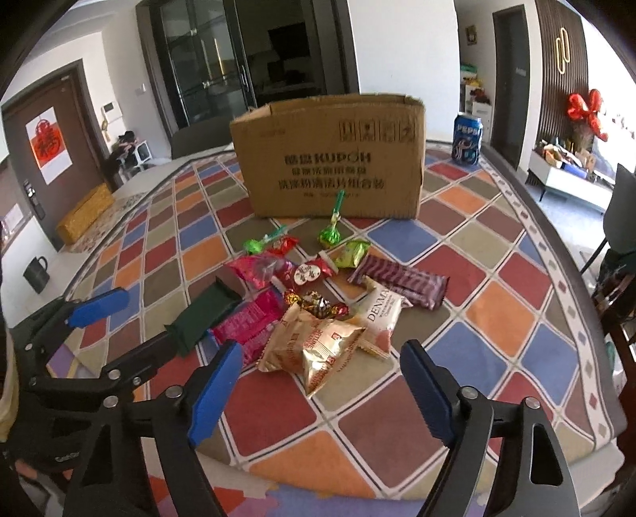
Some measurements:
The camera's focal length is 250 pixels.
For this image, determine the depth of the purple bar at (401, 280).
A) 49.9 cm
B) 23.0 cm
B) 23.0 cm
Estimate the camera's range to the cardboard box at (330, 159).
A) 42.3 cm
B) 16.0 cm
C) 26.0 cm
C) 26.0 cm
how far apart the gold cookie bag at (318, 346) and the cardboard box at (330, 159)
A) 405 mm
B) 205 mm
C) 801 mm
B) 205 mm
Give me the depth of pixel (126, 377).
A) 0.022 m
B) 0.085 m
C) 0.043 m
B) 0.085 m
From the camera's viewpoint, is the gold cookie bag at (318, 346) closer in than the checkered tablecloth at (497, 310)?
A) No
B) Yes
B) Yes
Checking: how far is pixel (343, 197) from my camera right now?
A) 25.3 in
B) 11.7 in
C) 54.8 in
B) 11.7 in
